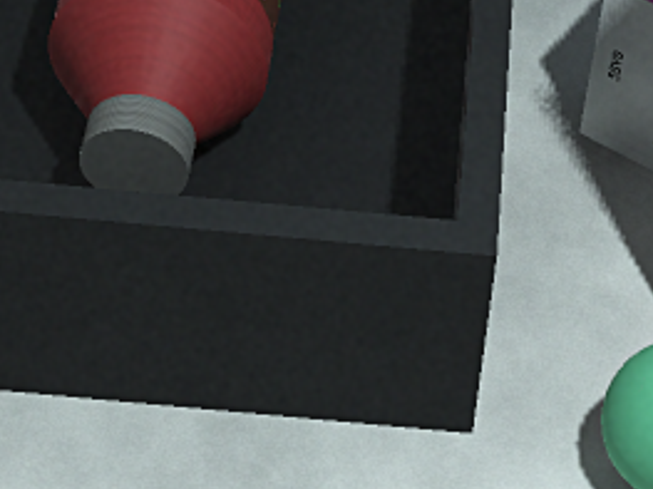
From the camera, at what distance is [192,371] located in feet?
1.531

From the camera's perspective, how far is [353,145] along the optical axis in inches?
21.20

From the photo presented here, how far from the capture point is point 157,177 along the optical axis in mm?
491

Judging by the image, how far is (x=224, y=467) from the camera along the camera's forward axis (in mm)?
468
